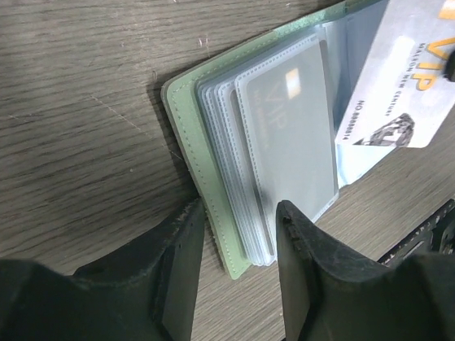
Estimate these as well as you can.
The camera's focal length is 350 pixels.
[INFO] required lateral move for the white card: Right.
